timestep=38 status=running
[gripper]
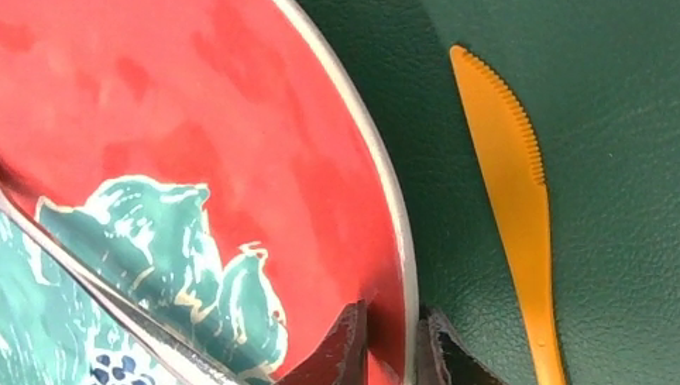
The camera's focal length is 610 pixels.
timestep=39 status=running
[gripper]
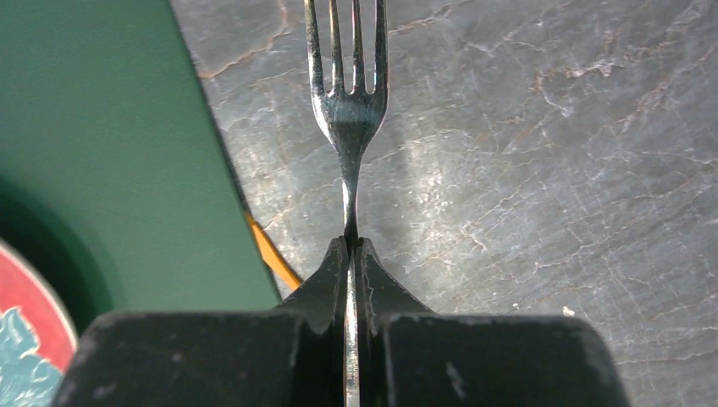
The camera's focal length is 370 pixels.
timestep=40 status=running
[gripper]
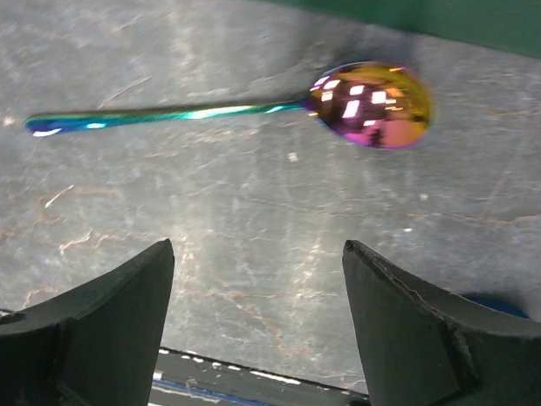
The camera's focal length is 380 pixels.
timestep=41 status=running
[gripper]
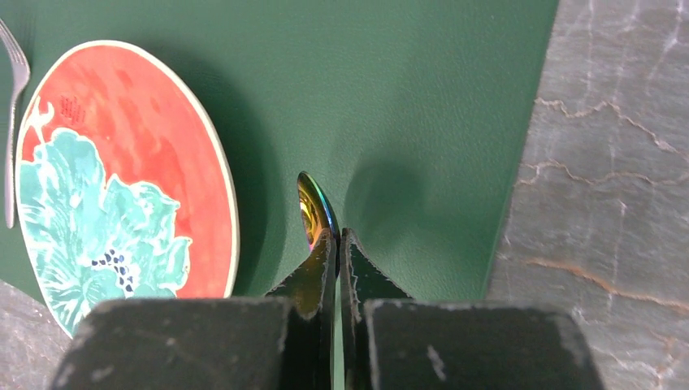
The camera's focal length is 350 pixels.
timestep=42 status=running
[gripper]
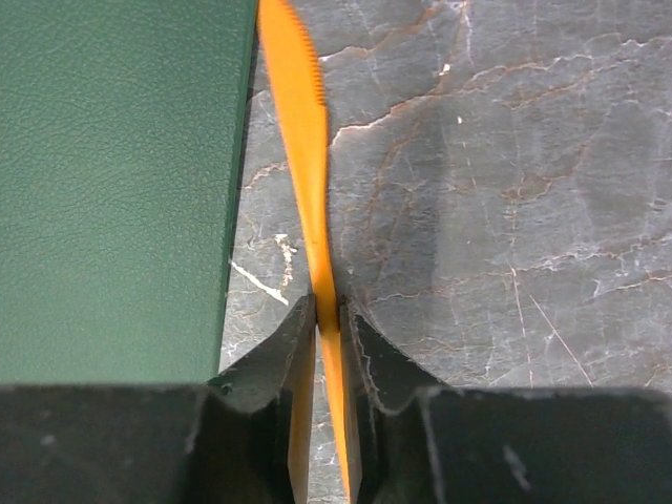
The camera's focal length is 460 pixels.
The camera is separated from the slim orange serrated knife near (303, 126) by 132 millimetres.
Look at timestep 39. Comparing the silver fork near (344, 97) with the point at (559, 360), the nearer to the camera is the point at (559, 360).
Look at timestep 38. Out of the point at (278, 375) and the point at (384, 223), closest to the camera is the point at (384, 223).
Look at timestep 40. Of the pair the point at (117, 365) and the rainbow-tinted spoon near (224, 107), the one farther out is the rainbow-tinted spoon near (224, 107).
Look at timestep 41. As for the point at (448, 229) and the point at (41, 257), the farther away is the point at (41, 257).
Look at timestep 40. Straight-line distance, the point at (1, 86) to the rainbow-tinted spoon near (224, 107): 122 millimetres.
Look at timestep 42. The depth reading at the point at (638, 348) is 154 millimetres.
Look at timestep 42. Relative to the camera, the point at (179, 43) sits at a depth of 124 millimetres.
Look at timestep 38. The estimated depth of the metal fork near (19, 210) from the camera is 205 millimetres.
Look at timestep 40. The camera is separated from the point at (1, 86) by 196 millimetres.
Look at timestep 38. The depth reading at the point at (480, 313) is 158 millimetres.
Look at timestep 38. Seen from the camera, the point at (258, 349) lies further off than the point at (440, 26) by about 30 millimetres.
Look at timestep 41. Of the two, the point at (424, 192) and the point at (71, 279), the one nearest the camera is the point at (424, 192).
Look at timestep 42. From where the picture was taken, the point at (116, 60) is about 127 millimetres away.
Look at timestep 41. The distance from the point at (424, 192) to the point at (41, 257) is 296 millimetres.
